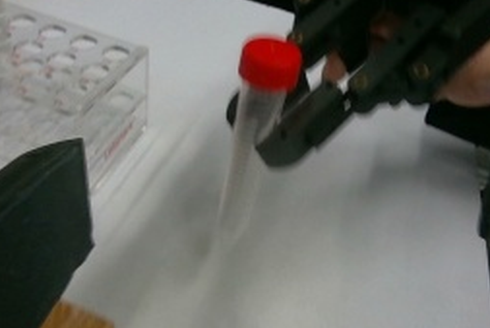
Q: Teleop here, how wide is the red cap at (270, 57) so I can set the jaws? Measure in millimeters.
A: 21 millimeters or so.
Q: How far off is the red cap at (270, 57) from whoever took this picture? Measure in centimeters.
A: About 14.2 centimeters from the camera.
